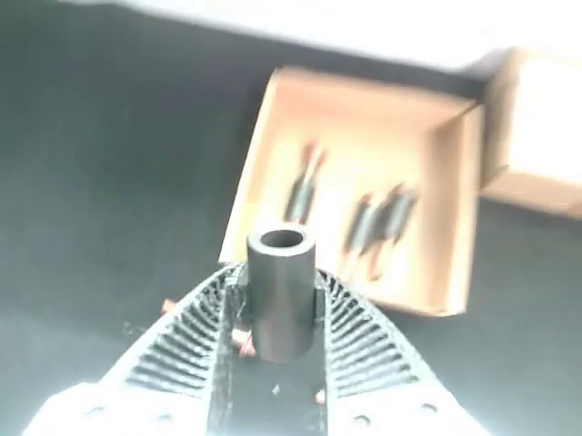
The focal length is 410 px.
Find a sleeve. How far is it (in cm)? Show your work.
Pixel: (281, 309)
Opposite edges: (281, 225), (281, 361)
Apparent size = 361 - 225 = 136 px
Real size ≈ 4.2 cm
Depth = focal length × real size / apparent size = 410 × 4.2 / 136 = 12.7 cm
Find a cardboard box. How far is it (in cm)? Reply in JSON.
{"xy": [364, 89], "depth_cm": 30.9}
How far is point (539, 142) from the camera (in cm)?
29.6
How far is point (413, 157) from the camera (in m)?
0.334
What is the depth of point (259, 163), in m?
0.313
